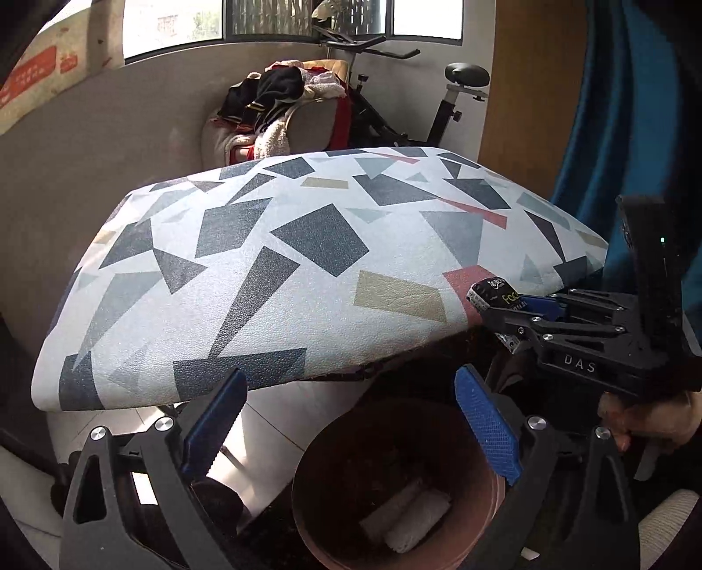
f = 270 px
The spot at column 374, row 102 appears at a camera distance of 1.33 m.
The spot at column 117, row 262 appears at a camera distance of 0.29 m.
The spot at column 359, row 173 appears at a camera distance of 0.50 m.
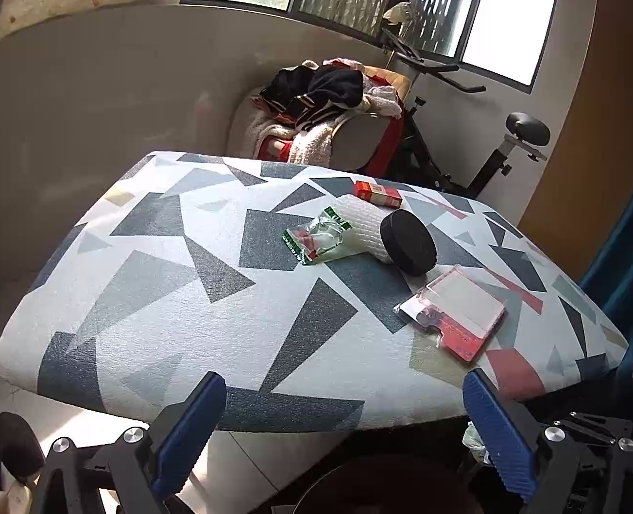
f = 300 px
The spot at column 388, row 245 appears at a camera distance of 0.36 m.
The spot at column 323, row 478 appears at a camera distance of 0.28 m.
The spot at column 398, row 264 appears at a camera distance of 0.36 m.
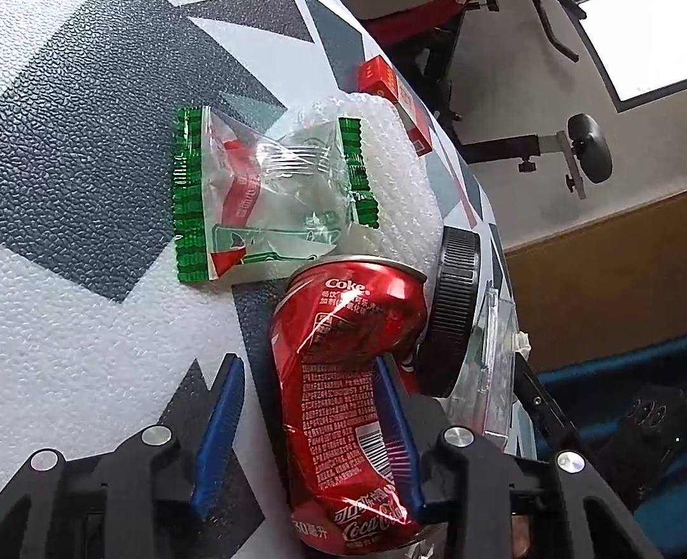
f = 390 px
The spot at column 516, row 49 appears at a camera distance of 1.12 m.
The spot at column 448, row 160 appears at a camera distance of 0.49 m.
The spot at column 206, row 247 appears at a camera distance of 0.12 m.
